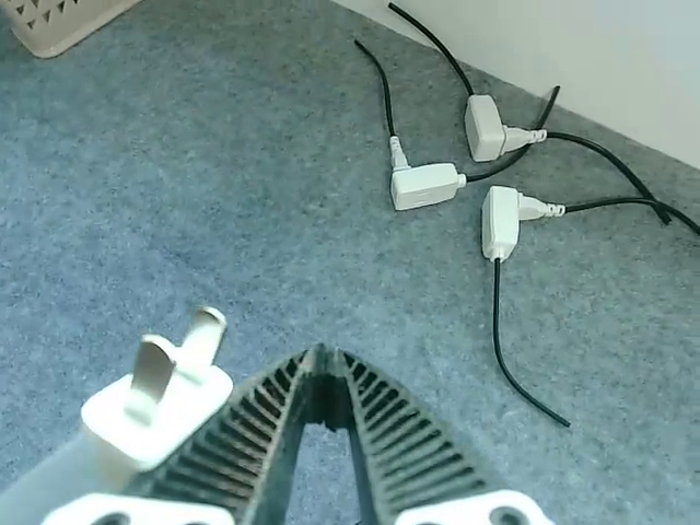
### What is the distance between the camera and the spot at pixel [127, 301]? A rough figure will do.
37 centimeters

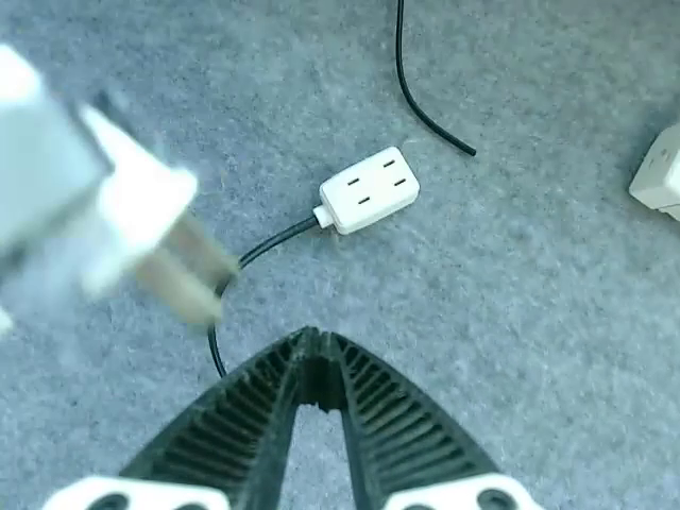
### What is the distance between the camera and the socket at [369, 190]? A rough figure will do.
25 centimeters

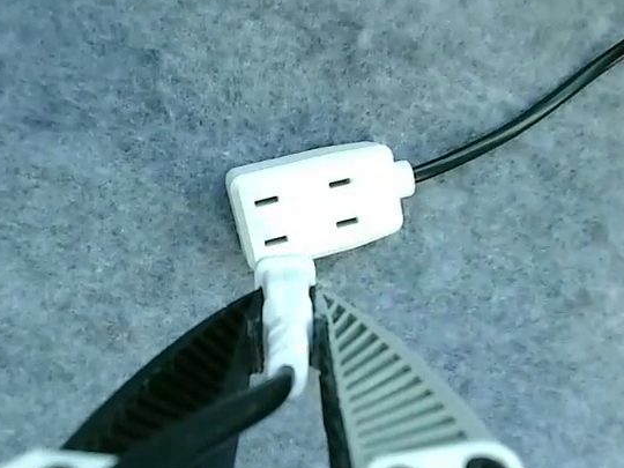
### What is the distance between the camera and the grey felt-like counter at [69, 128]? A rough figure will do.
15 centimeters

